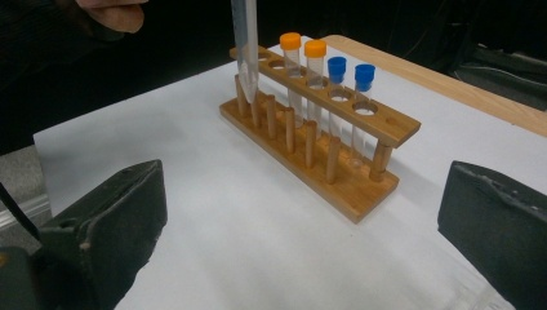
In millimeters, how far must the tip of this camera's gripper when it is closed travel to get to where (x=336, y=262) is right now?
159

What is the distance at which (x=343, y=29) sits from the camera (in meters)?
1.47

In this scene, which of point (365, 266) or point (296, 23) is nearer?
point (365, 266)

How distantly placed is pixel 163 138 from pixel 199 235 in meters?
0.16

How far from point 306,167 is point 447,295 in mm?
161

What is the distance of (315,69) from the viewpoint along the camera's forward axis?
0.893 ft

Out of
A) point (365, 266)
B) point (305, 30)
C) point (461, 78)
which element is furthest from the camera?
point (461, 78)

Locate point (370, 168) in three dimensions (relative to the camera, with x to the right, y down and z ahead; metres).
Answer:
(0.098, 0.014, 0.281)

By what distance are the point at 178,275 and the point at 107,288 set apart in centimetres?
19.5

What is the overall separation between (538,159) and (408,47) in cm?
129.3

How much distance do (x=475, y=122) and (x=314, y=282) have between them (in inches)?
12.07

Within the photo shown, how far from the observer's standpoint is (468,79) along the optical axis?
5.230ft

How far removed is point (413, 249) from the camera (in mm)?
243

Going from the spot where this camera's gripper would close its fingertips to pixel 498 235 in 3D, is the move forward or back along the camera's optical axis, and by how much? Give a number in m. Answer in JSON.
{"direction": "back", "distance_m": 0.045}

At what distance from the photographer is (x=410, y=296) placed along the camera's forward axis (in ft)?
0.71

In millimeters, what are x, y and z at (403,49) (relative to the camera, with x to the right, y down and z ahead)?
(667, -536, 1429)

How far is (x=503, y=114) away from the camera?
0.41 metres

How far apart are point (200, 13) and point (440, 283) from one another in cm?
111.4

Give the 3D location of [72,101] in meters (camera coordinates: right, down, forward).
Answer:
(-0.769, -0.204, 1.070)

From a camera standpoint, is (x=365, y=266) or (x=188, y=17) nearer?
(x=365, y=266)

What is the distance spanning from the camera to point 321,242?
25.2cm

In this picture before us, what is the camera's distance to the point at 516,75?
1575mm

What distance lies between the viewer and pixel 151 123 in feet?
1.29

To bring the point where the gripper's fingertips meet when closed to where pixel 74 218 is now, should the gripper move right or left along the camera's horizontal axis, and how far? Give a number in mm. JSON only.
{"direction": "left", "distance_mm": 49}

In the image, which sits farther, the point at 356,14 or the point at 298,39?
the point at 356,14

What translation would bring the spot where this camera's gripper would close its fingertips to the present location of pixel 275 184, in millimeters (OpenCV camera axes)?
(-6, 25, 191)

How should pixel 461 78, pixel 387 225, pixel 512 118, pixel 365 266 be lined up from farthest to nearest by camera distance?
pixel 461 78
pixel 512 118
pixel 387 225
pixel 365 266
